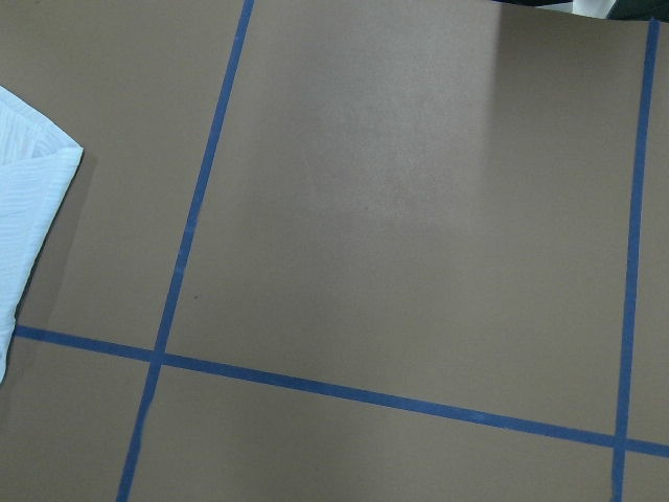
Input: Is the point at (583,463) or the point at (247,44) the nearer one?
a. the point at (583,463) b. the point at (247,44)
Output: a
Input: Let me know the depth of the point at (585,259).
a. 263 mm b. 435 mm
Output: b
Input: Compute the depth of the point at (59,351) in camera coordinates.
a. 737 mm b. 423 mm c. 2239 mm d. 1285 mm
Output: b
